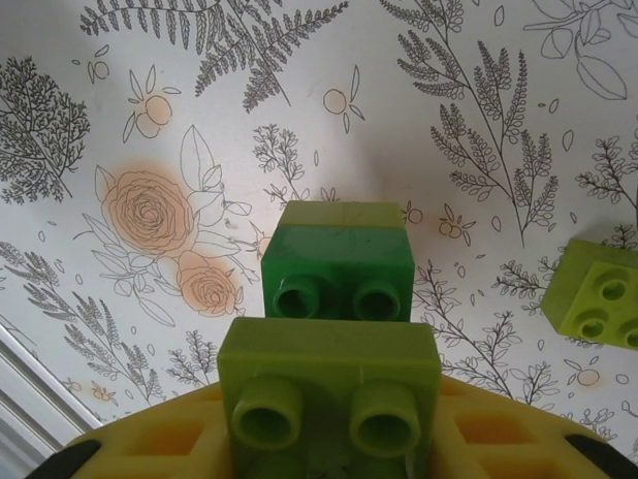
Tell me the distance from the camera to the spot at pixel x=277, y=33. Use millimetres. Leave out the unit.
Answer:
136
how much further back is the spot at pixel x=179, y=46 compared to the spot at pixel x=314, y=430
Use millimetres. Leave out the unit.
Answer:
78
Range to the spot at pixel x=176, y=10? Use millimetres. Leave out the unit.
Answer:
137
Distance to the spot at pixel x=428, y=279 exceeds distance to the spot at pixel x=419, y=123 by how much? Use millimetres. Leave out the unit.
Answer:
24
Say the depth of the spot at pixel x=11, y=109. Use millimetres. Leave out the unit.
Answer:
160
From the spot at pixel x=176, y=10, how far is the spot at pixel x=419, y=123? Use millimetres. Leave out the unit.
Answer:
92
